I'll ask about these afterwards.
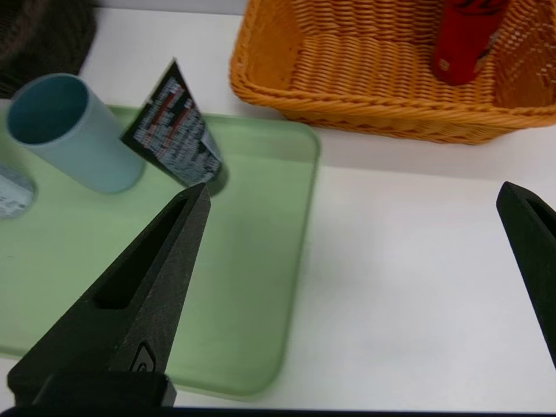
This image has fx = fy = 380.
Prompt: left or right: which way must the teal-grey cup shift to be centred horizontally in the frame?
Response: Right.

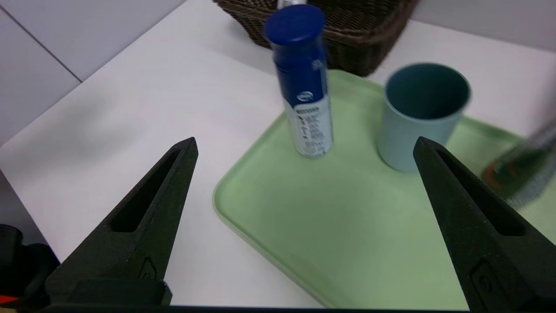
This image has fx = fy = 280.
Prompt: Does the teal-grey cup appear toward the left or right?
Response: Right.

